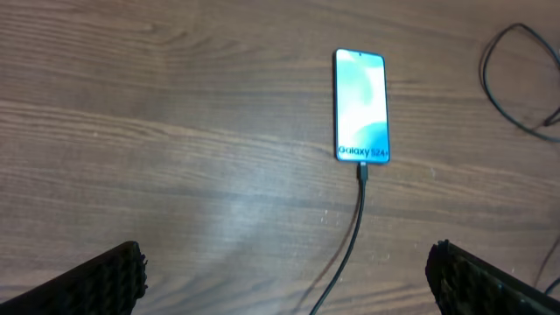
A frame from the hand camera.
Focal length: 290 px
the phone seen at column 360, row 91 sideways distance from gripper: right by 4.2 in
the phone seen at column 360, row 91 forward separation from the fingertips along the approach axis: 12.1 in
